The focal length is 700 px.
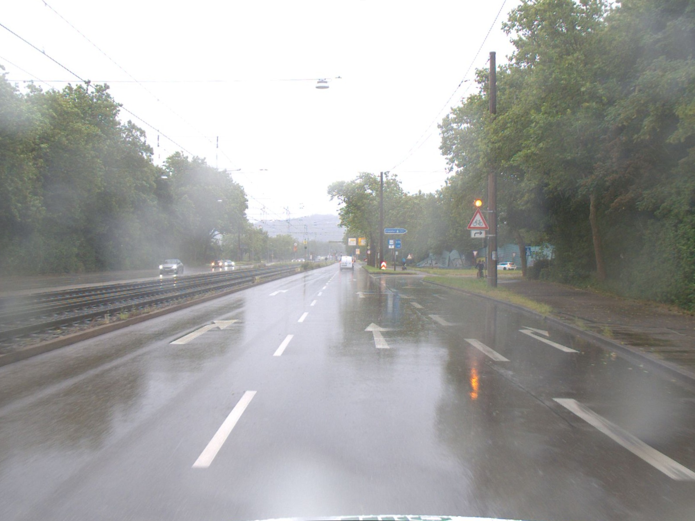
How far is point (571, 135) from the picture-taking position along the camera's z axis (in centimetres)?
3334

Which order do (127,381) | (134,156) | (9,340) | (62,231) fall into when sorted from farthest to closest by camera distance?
1. (134,156)
2. (62,231)
3. (9,340)
4. (127,381)

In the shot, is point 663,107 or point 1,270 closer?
point 663,107

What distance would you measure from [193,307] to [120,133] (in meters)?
58.8

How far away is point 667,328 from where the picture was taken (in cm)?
1537

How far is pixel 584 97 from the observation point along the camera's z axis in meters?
28.7

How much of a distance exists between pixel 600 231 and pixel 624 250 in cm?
434

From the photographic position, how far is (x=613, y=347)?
1303 centimetres

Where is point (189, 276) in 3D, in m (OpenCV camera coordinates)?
(-11.46, 1.13, 51.11)

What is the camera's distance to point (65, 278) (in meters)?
56.2

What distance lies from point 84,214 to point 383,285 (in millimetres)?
31660

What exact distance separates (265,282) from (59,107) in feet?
106

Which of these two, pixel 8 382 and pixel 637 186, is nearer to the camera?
pixel 8 382

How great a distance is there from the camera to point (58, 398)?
7806 mm

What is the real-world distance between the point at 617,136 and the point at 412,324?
52174 millimetres

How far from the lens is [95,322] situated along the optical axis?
1571 centimetres

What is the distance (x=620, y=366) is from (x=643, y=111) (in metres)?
16.9

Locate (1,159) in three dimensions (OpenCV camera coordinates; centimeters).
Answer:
(-2406, -672, 4919)

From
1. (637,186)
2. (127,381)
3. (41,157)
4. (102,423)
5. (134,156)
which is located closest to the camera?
(102,423)

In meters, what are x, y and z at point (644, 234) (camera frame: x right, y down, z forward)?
(10.76, -0.91, 25.25)

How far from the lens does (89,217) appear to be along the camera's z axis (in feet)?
228

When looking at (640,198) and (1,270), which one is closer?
(640,198)

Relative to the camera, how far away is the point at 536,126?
32442mm
